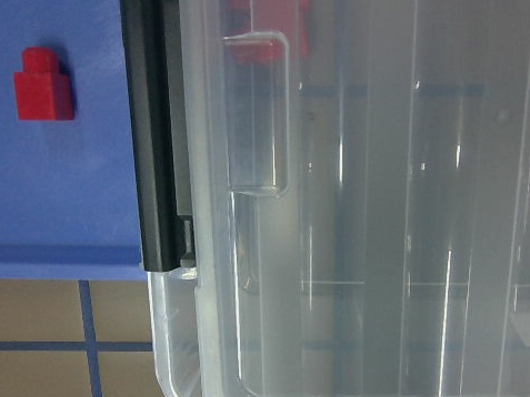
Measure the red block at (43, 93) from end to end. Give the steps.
Actual size: about 5.7 cm
Opposite edges: (38, 48), (46, 120)
Apparent size = sqrt((46 - 38)^2 + (120 - 48)^2) = 72 px
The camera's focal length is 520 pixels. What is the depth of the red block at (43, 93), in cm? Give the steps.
Distance = focal length * actual size / apparent size = 520 * 5.7 / 72 = 41.2 cm
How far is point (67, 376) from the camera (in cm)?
51.4
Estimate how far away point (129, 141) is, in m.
0.45
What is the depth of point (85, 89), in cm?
43.9
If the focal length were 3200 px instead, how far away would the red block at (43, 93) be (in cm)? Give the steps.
Distance = focal length * actual size / apparent size = 3200 * 5.7 / 72 = 253.3 cm
